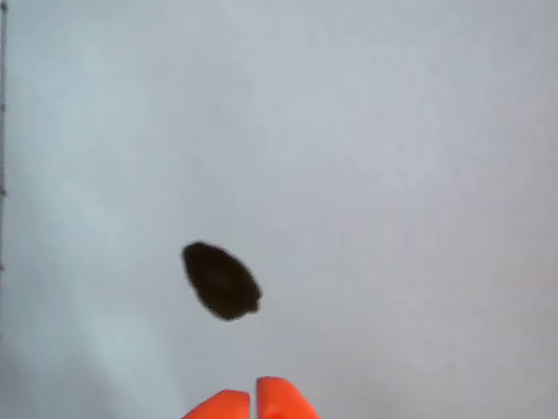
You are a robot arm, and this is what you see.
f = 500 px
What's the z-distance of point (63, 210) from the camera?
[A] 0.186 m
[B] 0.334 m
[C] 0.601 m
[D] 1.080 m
A
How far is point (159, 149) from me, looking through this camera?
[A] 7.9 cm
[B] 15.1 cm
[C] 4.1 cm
B
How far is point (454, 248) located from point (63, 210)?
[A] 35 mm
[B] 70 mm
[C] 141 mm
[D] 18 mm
C
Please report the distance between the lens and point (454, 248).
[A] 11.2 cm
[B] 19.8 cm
A
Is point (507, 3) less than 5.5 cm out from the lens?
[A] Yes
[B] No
B
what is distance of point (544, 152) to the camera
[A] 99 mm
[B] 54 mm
A
